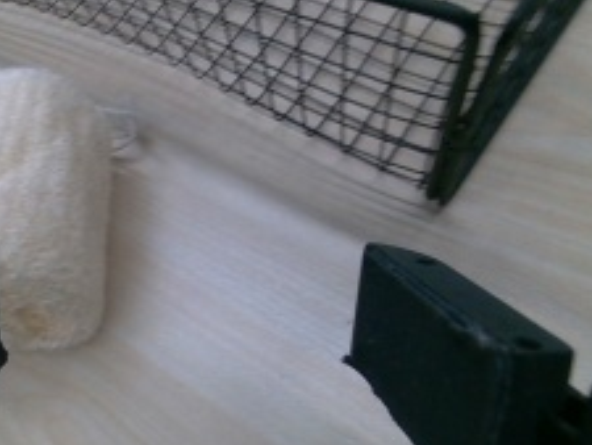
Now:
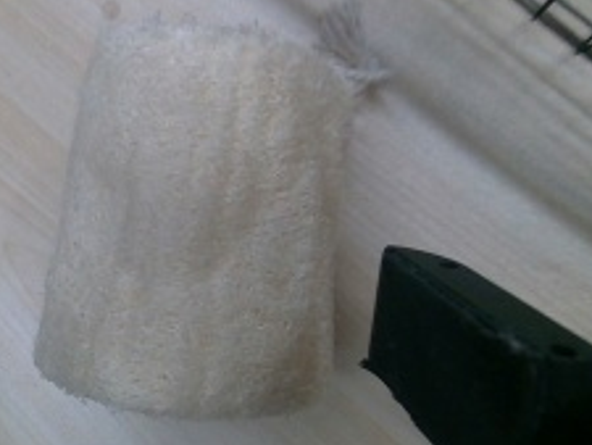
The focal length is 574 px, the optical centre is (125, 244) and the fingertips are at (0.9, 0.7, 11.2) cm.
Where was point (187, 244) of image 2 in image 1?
out of view
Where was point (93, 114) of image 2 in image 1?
out of view
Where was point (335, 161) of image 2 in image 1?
[88, 142]
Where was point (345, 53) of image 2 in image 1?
[123, 126]
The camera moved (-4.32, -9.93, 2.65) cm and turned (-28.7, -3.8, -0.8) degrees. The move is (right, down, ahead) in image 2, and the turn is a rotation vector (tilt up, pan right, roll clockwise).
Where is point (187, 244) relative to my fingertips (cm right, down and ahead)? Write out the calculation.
Match in image 1: out of view, so can't triangulate
Depth by eye: about 10.9 cm
Right of the camera = (x - centre x) * depth / focal length = (187 - 125) * 10.9 / 574 = 1.2 cm
Down from the camera = (y - centre y) * depth / focal length = (244 - 244) * 10.9 / 574 = 0.0 cm
Offset = (right, down, depth) - fingertips = (1.2, 0.0, 10.9) - (0.9, 0.7, 11.2) = (0.3, -0.7, -0.3) cm
Between the fingers? yes
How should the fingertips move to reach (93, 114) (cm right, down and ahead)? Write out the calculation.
Match in image 1: out of view, so can't triangulate
Depth by eye: about 12.2 cm
Right of the camera = (x - centre x) * depth / focal length = (93 - 125) * 12.2 / 574 = -0.7 cm
Down from the camera = (y - centre y) * depth / focal length = (114 - 244) * 12.2 / 574 = -2.8 cm
Offset = (right, down, depth) - fingertips = (-0.7, -2.8, 12.2) - (0.9, 0.7, 11.2) = (-1.6, -3.5, 1.0) cm
Between the fingers? no
